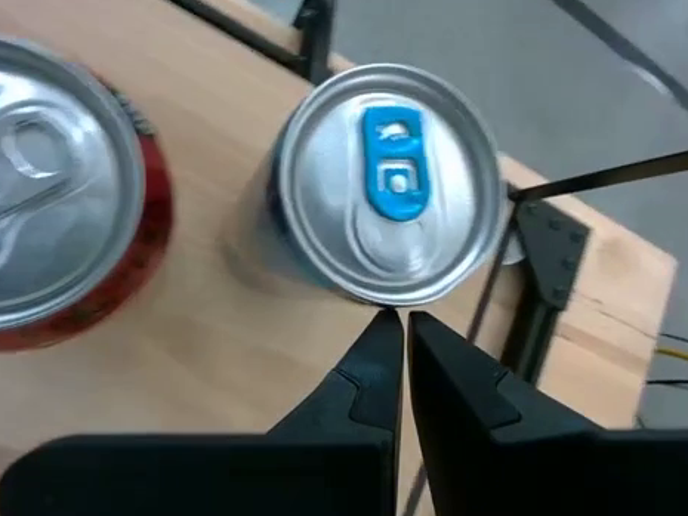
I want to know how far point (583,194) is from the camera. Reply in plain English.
Point (583,194) has a depth from the camera of 137 cm.
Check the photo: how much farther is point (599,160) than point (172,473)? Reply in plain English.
The difference in camera distance, point (599,160) minus point (172,473), is 136 cm.
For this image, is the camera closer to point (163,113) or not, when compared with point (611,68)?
yes
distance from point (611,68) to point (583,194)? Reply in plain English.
In the real scene, point (611,68) and point (583,194) are separated by 43 cm, point to point.
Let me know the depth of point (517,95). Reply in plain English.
The depth of point (517,95) is 131 cm.
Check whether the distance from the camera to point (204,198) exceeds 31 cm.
no
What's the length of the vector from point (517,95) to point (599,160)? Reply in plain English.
The vector from point (517,95) to point (599,160) has a length of 34 cm.
